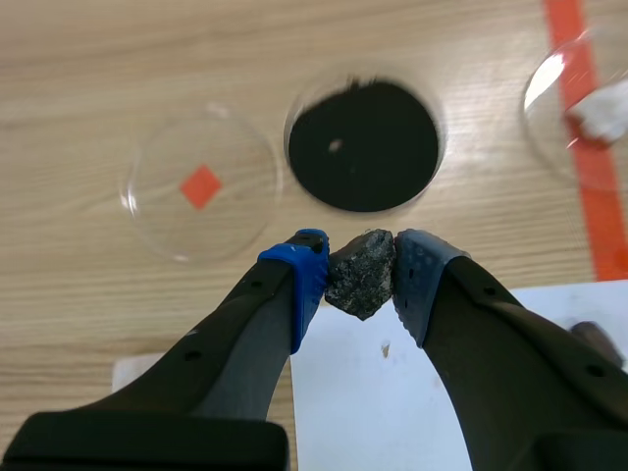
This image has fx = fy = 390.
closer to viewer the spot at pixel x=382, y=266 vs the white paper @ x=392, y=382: the spot at pixel x=382, y=266
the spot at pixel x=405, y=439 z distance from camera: 191 mm
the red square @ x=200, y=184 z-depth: 217 mm
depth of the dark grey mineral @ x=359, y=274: 137 mm
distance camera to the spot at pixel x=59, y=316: 214 mm
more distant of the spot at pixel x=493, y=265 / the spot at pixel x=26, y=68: the spot at pixel x=26, y=68
